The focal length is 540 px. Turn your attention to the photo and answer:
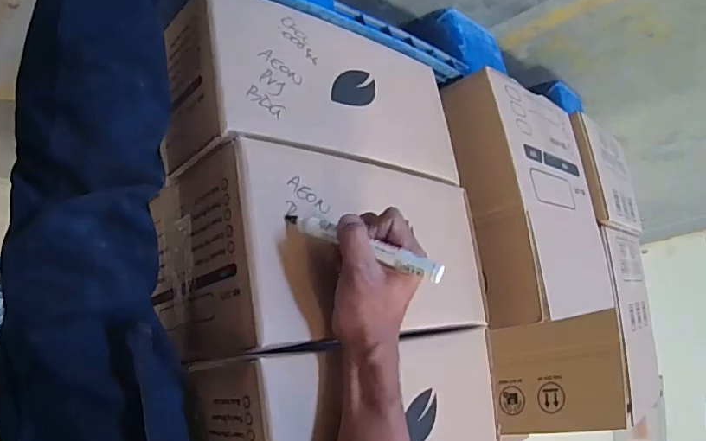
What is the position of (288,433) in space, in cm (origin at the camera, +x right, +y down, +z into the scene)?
(-4.8, 16.7, 39.5)

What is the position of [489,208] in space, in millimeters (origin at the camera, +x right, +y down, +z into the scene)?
(192, -20, 737)

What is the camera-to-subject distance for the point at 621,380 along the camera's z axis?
0.90 meters

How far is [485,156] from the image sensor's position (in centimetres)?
74.7

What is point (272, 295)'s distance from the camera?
0.42 m

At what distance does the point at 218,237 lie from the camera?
17.89 inches

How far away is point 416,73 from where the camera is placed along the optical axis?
70.9 cm

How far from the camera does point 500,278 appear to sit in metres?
0.71

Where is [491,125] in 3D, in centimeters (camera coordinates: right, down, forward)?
(20.2, -14.1, 74.9)

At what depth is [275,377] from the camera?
1.321 ft

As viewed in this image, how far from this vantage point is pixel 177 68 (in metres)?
0.52

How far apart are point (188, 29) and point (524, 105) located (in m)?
0.54

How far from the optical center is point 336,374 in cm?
43.7

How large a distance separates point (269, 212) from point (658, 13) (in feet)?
3.06
